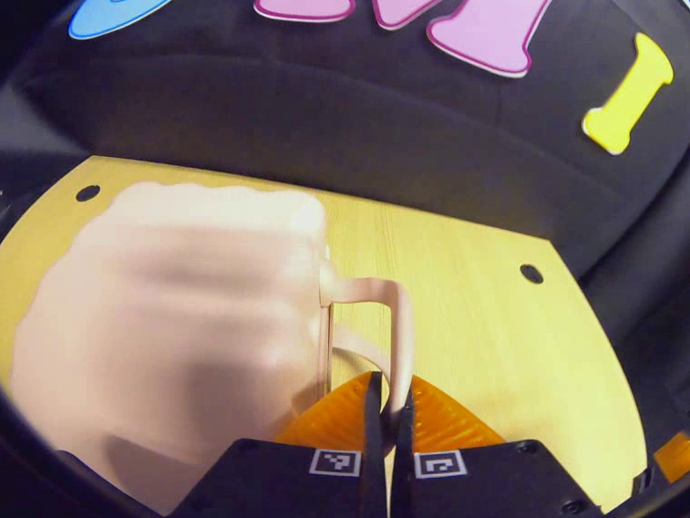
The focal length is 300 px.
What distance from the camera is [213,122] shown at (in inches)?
15.29

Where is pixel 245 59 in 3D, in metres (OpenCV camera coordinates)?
(-0.151, -0.299, 0.293)

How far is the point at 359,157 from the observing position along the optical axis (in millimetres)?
443

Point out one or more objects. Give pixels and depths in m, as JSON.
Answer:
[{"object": "wooden table", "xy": [484, 320], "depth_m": 0.403}, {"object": "suitcase", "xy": [174, 338], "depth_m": 0.157}]

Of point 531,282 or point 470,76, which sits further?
point 531,282

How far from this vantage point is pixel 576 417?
0.267 metres

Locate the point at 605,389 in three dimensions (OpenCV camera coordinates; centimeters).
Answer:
(43.2, 27.5, 30.2)

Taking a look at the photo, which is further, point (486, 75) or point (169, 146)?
point (169, 146)

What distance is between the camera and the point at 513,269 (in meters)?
0.508

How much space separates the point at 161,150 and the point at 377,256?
18.54 inches

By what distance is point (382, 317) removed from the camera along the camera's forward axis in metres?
0.374

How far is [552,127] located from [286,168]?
0.454 metres

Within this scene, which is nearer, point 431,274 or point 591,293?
point 431,274

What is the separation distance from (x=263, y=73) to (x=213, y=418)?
1.412 feet

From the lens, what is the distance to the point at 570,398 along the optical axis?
29.6 cm

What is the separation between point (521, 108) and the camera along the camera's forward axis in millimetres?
314

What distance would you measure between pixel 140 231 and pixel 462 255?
1.622 feet

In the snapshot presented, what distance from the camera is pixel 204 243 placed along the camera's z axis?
0.628ft
